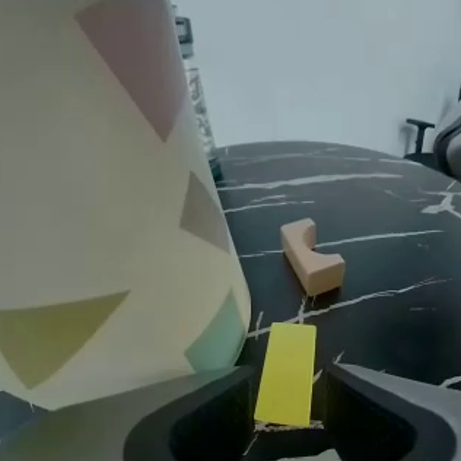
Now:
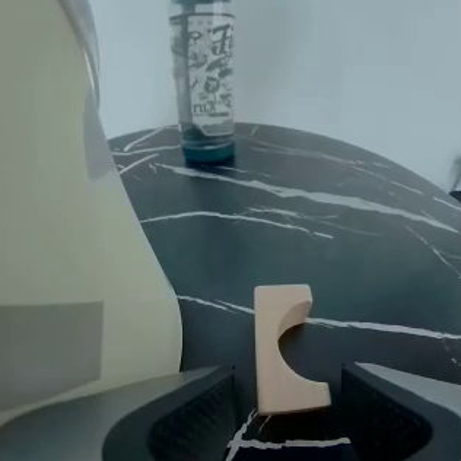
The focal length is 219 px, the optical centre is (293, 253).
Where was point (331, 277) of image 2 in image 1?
[323, 220]
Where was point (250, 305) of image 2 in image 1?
[278, 245]
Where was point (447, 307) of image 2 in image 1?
[405, 219]
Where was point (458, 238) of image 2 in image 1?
[403, 179]
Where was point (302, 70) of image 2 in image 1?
[248, 93]
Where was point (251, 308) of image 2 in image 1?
[280, 247]
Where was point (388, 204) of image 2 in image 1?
[346, 173]
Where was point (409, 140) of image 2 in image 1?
[353, 124]
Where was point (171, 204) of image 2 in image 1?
hidden
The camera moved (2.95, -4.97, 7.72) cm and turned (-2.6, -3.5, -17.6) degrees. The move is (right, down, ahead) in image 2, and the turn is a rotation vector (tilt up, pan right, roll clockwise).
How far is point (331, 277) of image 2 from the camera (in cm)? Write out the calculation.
In image 1: (323, 220)
Lens distortion: small
With the camera's turn undone = (323, 220) rotated by (2.6, 3.5, 17.6) degrees = (347, 222)
Disparity in y = 222 - 277 = -55 px
Pixels from centre = 222 - 253 = -31 px
Depth = (focal length * move down - pixels from centre * move ahead) / disparity = (219 * (-4.97) - (-31) * 7.72) / (-55) = (-1088.43 - (-239.32)) / (-55) = -849.11 / (-55) = 15.4 cm
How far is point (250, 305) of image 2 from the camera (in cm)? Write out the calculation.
In image 1: (278, 245)
Lens distortion: small
With the camera's turn undone = (278, 245) rotated by (2.6, 3.5, 17.6) degrees = (296, 233)
Disparity in y = 233 - 305 = -72 px
Pixels from centre = 233 - 253 = -20 px
Depth = (focal length * move down - pixels from centre * move ahead) / disparity = (219 * (-4.97) - (-20) * 7.72) / (-72) = (-1088.43 - (-154.4)) / (-72) = -934.03 / (-72) = 13.0 cm
